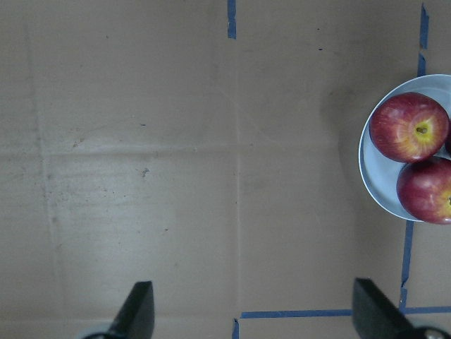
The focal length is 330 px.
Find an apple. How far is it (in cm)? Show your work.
Pixel: (409, 126)
Edges: (384, 102), (434, 152)
Size in the image = sqrt((434 - 384)^2 + (152 - 102)^2) = 71 px
Physical size: about 7.6 cm
Distance = focal length * physical size / size in the image = 330 * 7.6 / 71 = 35.3 cm
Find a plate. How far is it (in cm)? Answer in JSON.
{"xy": [379, 171], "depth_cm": 41.4}
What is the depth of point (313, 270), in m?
0.45
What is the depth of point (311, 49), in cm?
39.7
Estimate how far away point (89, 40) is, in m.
0.39
